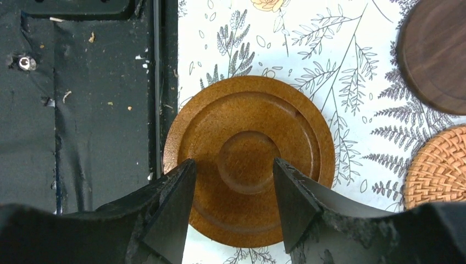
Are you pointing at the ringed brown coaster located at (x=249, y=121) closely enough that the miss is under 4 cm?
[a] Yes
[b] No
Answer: [a] Yes
